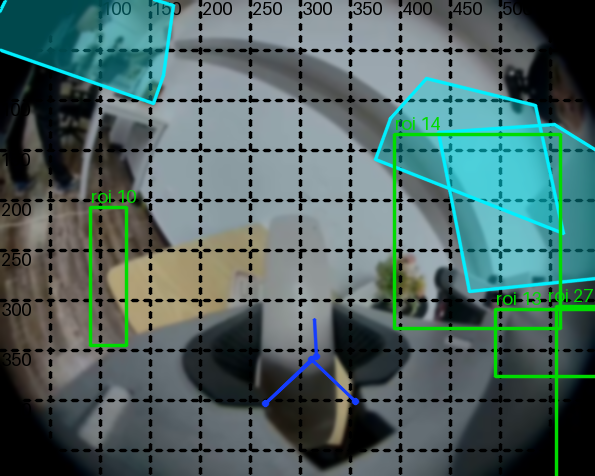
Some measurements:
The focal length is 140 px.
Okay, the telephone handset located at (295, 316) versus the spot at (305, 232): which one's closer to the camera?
The telephone handset located at (295, 316) sits closer.
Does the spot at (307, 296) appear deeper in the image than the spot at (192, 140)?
no
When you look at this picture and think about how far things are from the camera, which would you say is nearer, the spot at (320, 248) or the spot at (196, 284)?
It looks like the spot at (320, 248) is nearer.
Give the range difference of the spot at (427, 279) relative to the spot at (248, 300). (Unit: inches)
14.4 inches behind.
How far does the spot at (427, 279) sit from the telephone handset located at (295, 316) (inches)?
The distance is about 36.5 inches.
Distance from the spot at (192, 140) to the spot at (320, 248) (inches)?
I'd say 44.0 inches.
